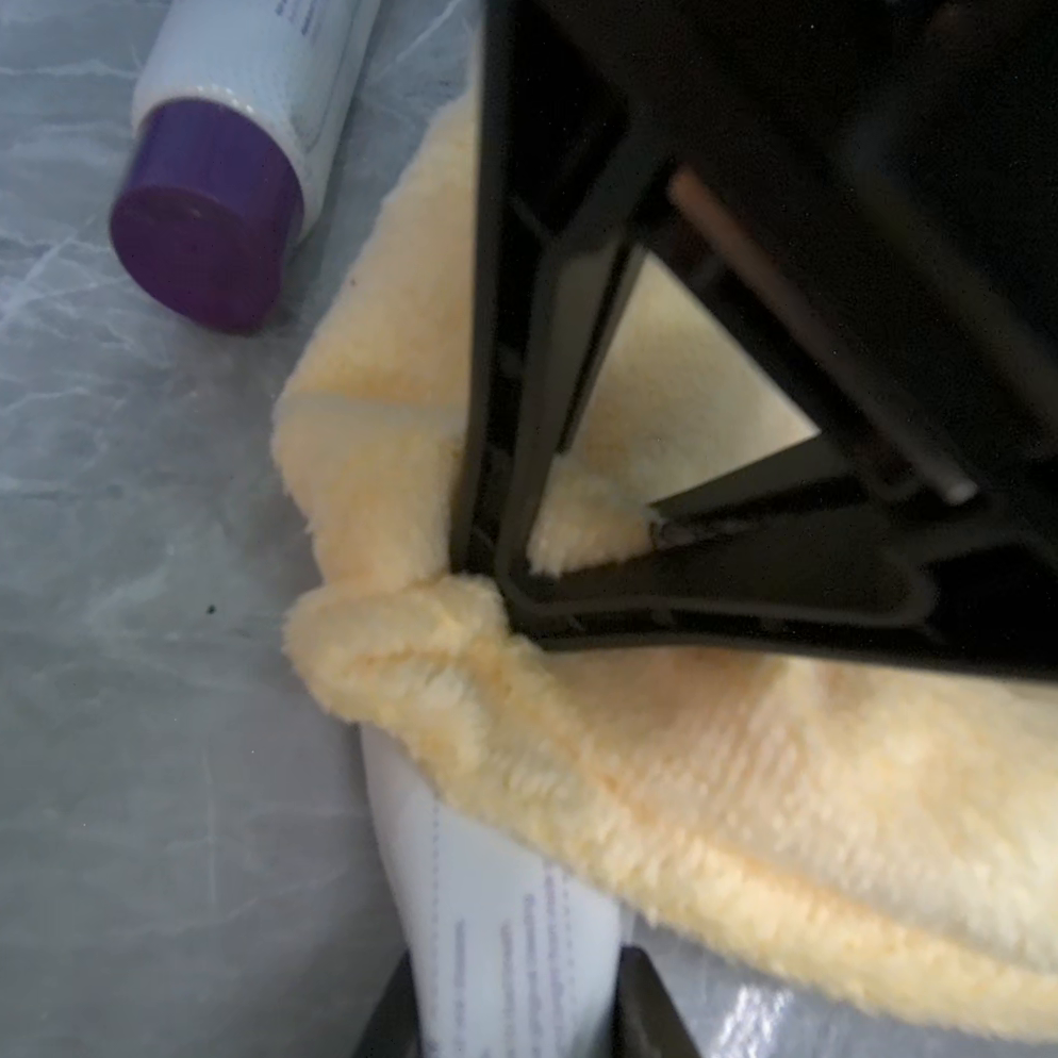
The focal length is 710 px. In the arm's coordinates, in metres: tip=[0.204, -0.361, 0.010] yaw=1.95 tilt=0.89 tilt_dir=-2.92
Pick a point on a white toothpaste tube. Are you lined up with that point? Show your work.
White toothpaste tube: pixel (489, 899)
Spot straight below the gripper: (534, 981)
Error right in the picture ≈ -0.009 m
Error up in the picture ≈ 0.010 m
Picture right, in the arm's axes = (cos(yaw), sin(yaw)) = (cos(1.95), sin(1.95)) = (-0.370, 0.929)
Picture up, in the arm's axes = (-sin(yaw), cos(yaw)) = (-0.929, -0.370)
Move = error right × picture right + error up × picture up = -0.009 × (-0.370, 0.929) + 0.010 × (-0.929, -0.370) = (-0.006, -0.012) m
Goal = tip + move = (0.204, -0.361) + (-0.006, -0.012) = (0.198, -0.373) m
Length of the move = √((-0.006)² + (-0.012)²) = 0.013 m
Lined up (within 0.02 m)? 0.013 < 0.02, so yes
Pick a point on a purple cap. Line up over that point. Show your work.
Purple cap: pixel (212, 213)
Spot straight below the gripper: (534, 981)
Error right in the picture ≈ -0.052 m
Error up in the picture ≈ 0.099 m
Picture right, in the arm's axes = (cos(yaw), sin(yaw)) = (cos(1.95), sin(1.95)) = (-0.370, 0.929)
Picture up, in the arm's axes = (-sin(yaw), cos(yaw)) = (-0.929, -0.370)
Move = error right × picture right + error up × picture up = -0.052 × (-0.370, 0.929) + 0.099 × (-0.929, -0.370) = (-0.073, -0.085) m
Goal = tip + move = (0.204, -0.361) + (-0.073, -0.085) = (0.131, -0.446) m
Length of the move = √((-0.073)² + (-0.085)²) = 0.112 m
Lined up before moving (within 0.02 m)? 0.112 ≥ 0.02, so no
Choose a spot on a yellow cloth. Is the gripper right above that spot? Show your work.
Yellow cloth: pixel (800, 812)
Spot straight below the gripper: (534, 981)
Error right in the picture ≈ 0.027 m
Error up in the picture ≈ 0.018 m
Picture right, in the arm's axes = (cos(yaw), sin(yaw)) = (cos(1.95), sin(1.95)) = (-0.370, 0.929)
Picture up, in the arm's axes = (-sin(yaw), cos(yaw)) = (-0.929, -0.370)
Move = error right × picture right + error up × picture up = 0.027 × (-0.370, 0.929) + 0.018 × (-0.929, -0.370) = (-0.027, 0.018) m
Goal = tip + move = (0.204, -0.361) + (-0.027, 0.018) = (0.177, -0.343) m
Length of the move = √((-0.027)² + 0.018²) = 0.032 m
Lined up (within 0.02 m)? 0.032 ≥ 0.02, so no
